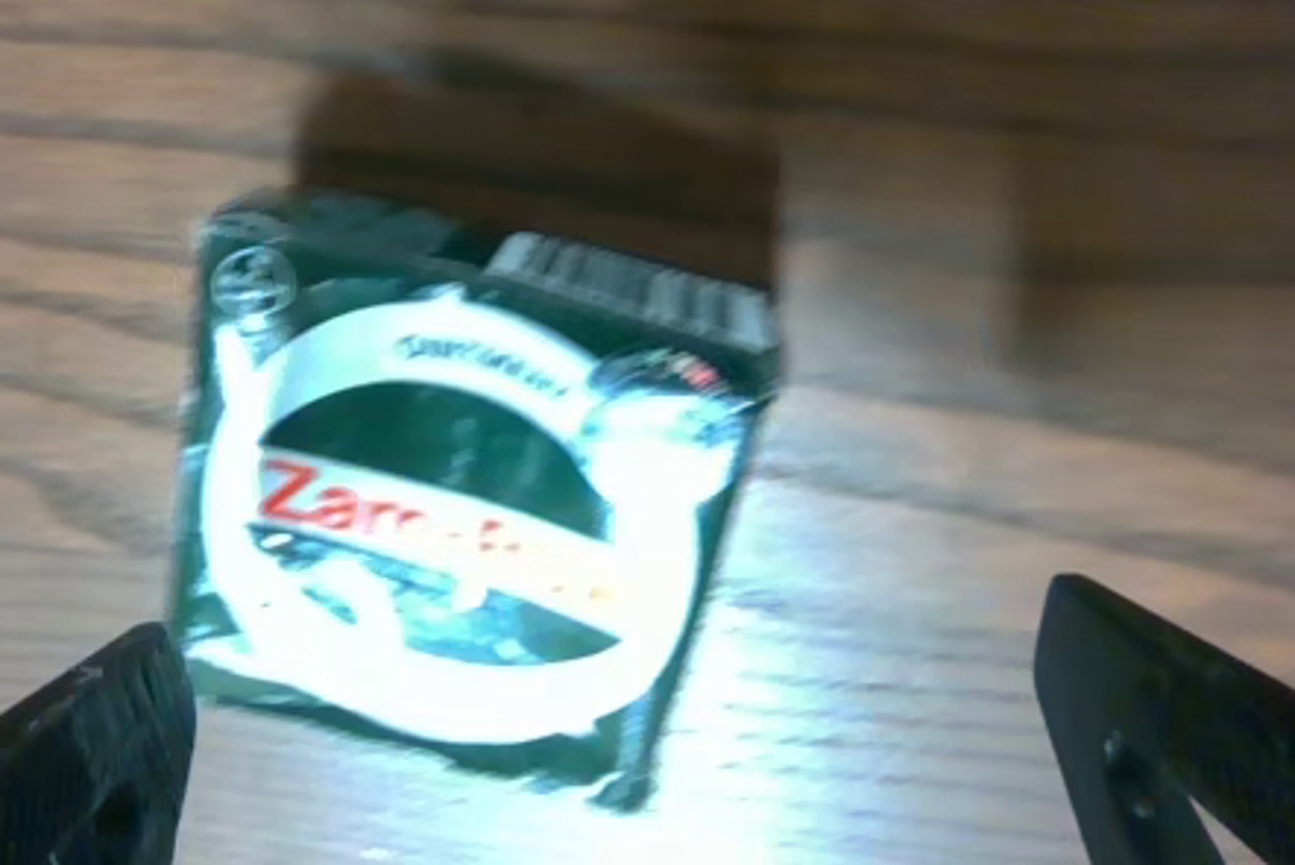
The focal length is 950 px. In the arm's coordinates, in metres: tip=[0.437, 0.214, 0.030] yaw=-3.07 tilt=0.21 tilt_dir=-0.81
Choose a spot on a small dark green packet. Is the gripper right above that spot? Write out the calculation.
Small dark green packet: pixel (461, 514)
Spot straight below the gripper: (581, 682)
Error right in the image ~ -0.012 m
Error up in the image ~ 0.017 m
Image right, in the arm's axes = (cos(yaw), sin(yaw)) = (cos(-3.07), sin(-3.07)) = (-0.997, -0.072)
Image up, in the arm's axes = (-sin(yaw), cos(yaw)) = (0.072, -0.997)
Move = error right * image right + error up * image up = -0.012 * (-0.997, -0.072) + 0.017 * (0.072, -0.997) = (0.013, -0.016) m
New position = tip + move = (0.437, 0.214) + (0.013, -0.016) = (0.450, 0.198) m
Distance to move = sqrt(0.013**2 + (-0.016)**2) = 0.021 m
Lined up (within 0.02 m)? 0.021 >= 0.02, so no
